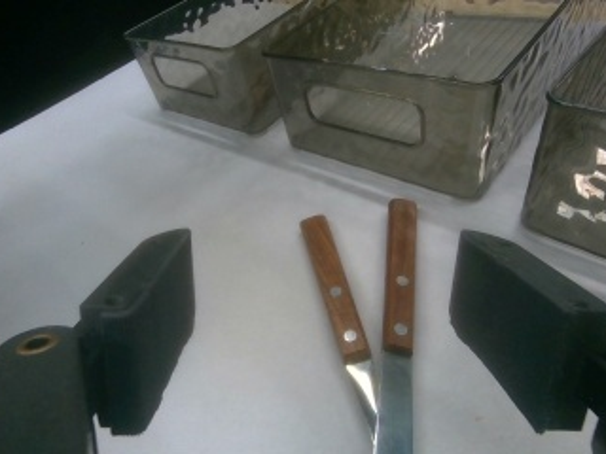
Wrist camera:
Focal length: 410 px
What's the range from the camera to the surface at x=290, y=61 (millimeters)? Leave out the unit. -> 258
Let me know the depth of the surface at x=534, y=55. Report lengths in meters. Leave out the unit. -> 0.222
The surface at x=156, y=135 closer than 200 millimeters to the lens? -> No
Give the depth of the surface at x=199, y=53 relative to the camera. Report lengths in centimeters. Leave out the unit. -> 31.3
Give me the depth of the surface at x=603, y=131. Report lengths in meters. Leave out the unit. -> 0.166
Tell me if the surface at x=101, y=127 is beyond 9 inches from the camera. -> Yes
